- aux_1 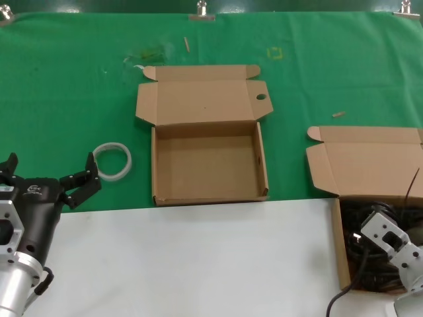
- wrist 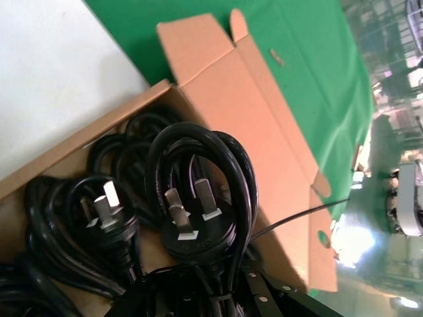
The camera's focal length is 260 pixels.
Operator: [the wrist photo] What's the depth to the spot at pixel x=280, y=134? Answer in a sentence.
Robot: Along the camera's viewing axis, the spot at pixel x=280, y=134 is 34.5 cm out.
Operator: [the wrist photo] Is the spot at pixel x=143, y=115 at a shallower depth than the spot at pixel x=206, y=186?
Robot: Nope
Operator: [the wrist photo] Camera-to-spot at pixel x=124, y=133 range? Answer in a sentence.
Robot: The spot at pixel x=124, y=133 is at a depth of 19.9 cm.
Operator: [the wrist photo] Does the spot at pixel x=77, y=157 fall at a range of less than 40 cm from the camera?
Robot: Yep
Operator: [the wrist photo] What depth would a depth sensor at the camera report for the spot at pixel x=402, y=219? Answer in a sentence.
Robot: The depth of the spot at pixel x=402, y=219 is 275.5 cm.
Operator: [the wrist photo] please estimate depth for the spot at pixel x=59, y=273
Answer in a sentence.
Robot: The estimated depth of the spot at pixel x=59, y=273 from the camera is 15.4 cm.
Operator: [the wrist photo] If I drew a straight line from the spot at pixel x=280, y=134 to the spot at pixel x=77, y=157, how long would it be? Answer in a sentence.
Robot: The spot at pixel x=280, y=134 and the spot at pixel x=77, y=157 sit about 24.8 cm from each other.
